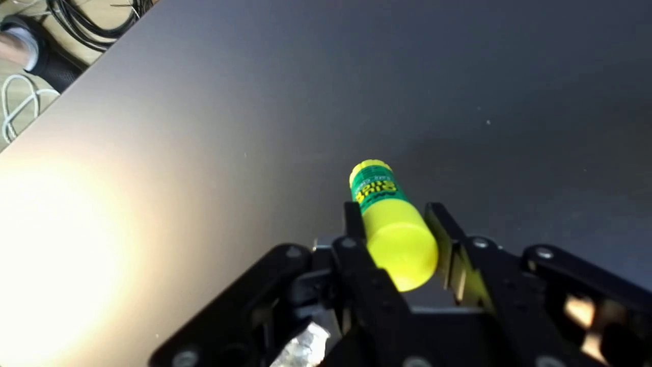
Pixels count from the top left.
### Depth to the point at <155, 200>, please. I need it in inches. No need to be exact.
13in

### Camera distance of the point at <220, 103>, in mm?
297mm

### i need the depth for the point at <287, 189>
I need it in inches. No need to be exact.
13in

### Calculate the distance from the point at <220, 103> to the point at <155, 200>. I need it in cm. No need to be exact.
11cm

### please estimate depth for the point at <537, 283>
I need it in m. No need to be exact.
0.12m

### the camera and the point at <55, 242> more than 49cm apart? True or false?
false

